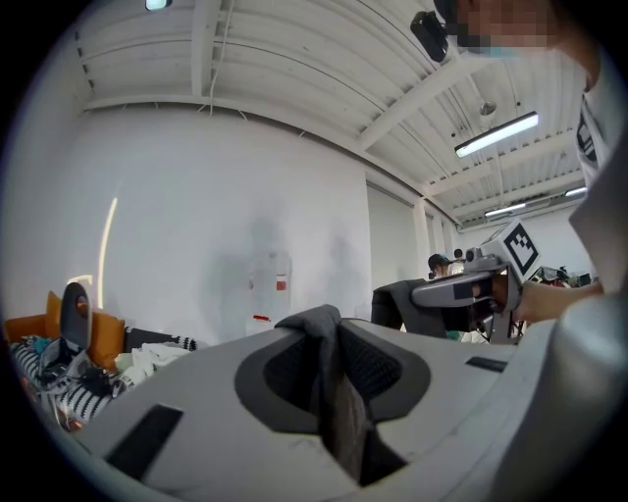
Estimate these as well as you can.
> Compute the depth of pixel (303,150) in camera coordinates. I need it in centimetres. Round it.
Estimated at 144 cm.
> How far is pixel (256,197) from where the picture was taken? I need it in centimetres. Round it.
Approximately 114 cm.
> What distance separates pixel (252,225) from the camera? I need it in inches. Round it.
I'd estimate 43 in.
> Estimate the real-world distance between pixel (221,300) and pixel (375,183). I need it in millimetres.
Just about 2444 mm.
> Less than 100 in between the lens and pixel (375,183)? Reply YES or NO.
YES
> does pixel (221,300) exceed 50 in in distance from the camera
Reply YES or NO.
NO
